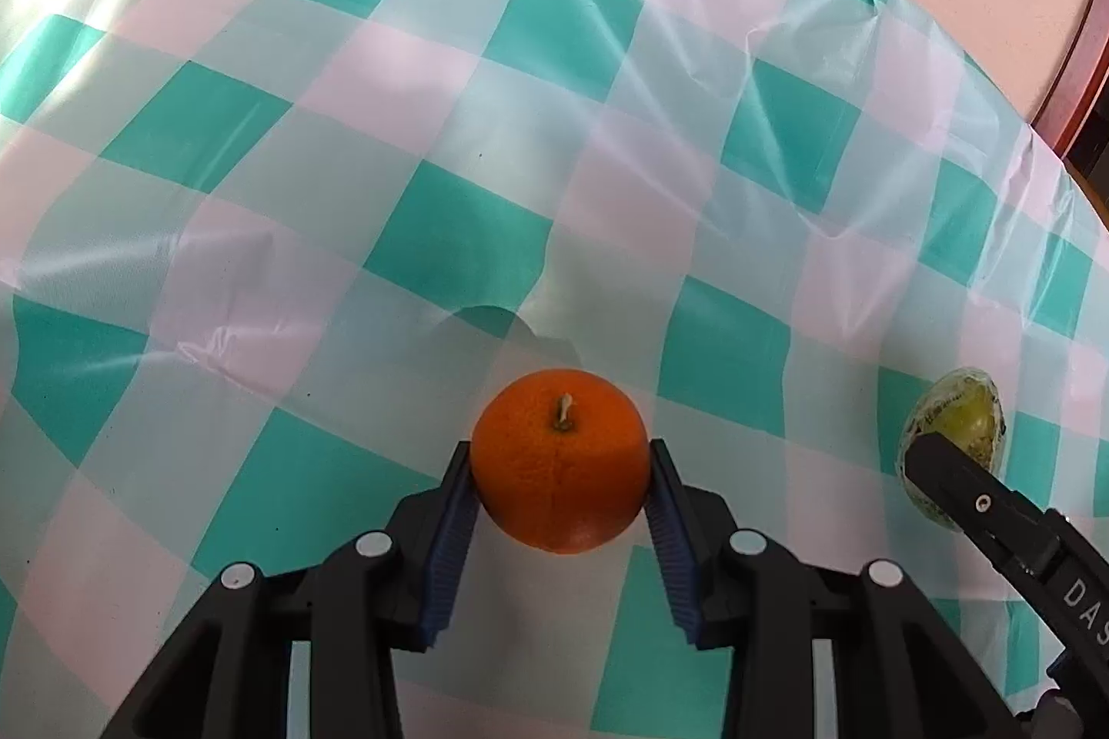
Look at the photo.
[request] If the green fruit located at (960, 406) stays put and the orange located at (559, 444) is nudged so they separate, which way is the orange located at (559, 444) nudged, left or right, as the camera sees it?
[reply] left
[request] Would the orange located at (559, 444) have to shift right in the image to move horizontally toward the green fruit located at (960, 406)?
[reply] yes
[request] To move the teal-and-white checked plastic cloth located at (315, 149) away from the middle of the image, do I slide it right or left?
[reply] left
